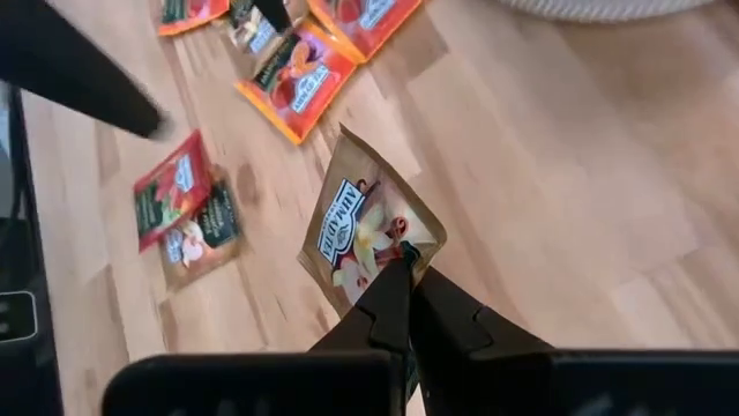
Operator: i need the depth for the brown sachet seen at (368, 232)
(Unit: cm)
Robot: 12.6 cm
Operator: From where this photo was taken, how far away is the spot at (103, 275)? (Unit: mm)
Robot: 308 mm
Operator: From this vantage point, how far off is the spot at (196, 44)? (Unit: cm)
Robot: 29.2 cm
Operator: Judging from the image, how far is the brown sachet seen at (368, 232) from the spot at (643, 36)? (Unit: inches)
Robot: 5.8 in
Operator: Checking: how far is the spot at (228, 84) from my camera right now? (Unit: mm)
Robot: 270 mm
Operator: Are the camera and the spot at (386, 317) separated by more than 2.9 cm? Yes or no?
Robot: Yes
